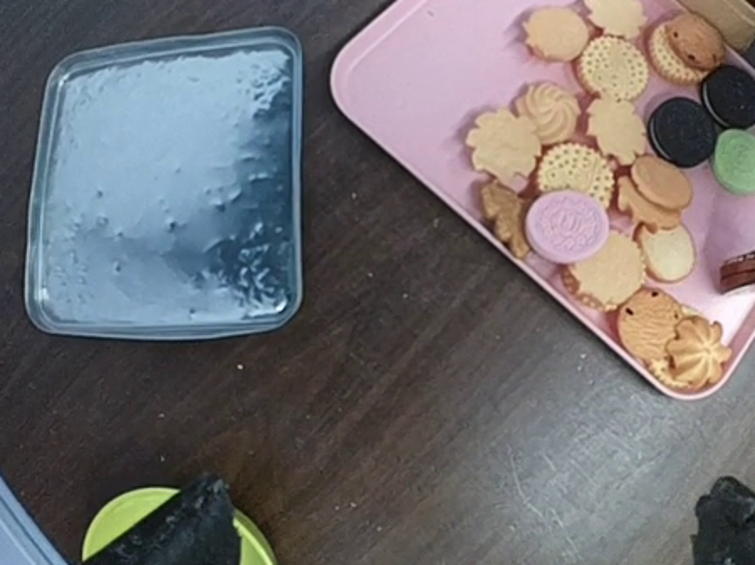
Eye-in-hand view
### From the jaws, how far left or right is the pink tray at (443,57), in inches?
Left by 0.6 in.

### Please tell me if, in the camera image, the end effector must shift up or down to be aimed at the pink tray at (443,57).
Up.

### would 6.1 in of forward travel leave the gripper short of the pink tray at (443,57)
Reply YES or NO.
YES.

